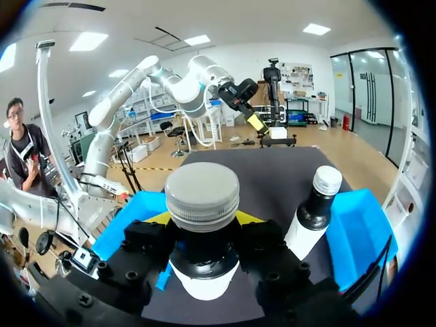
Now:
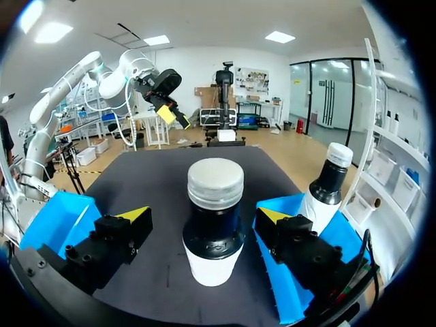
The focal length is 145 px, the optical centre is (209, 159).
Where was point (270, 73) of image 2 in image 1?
[312, 67]
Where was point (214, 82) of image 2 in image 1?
[262, 79]
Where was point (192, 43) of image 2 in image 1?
[233, 41]
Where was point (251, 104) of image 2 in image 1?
[298, 100]
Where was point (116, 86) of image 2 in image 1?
[193, 91]
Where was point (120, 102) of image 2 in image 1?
[195, 106]
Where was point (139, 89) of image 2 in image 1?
[219, 95]
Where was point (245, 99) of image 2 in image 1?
[292, 94]
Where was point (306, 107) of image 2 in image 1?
[350, 102]
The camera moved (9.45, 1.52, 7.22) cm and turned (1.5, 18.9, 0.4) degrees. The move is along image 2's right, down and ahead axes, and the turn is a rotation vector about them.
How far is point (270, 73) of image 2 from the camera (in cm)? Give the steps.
Match in image 1: (312, 67)
Lens distortion: too large to triangulate
Depth ≈ 381.0 cm
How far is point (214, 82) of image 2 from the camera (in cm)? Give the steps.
Match in image 1: (262, 79)
Lens distortion: too large to triangulate
Depth ≈ 385.0 cm
